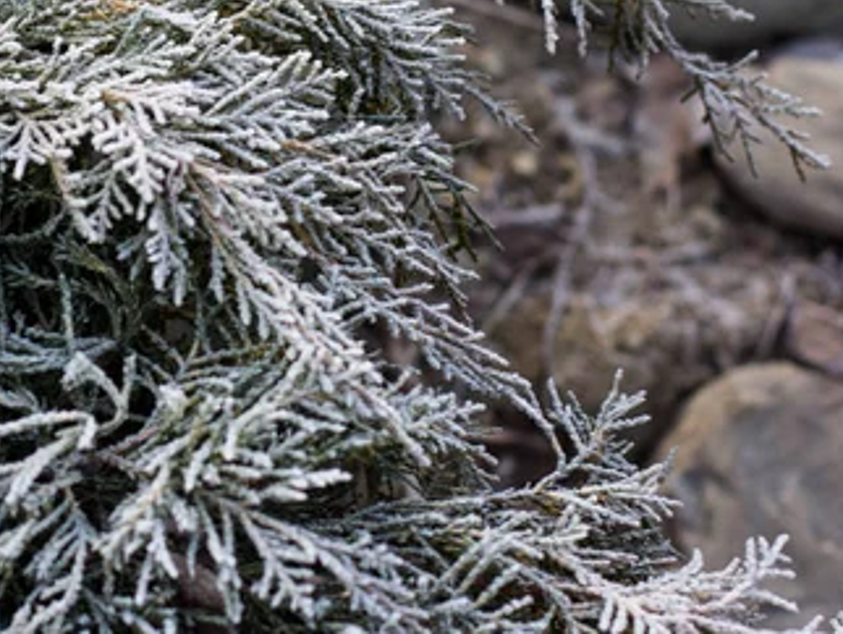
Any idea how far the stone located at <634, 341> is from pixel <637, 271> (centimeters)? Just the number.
5.1

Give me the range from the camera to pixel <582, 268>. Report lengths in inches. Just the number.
38.0

